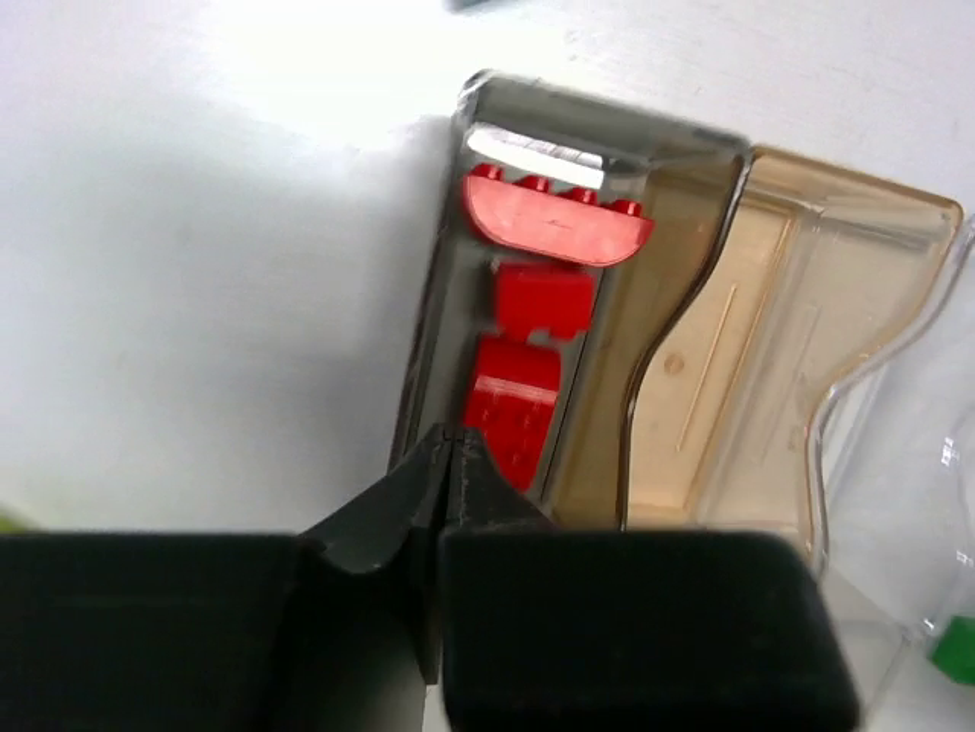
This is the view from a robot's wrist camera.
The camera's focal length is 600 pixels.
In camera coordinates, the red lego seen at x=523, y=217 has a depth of 19 cm.
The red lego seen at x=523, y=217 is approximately 2 cm in width.
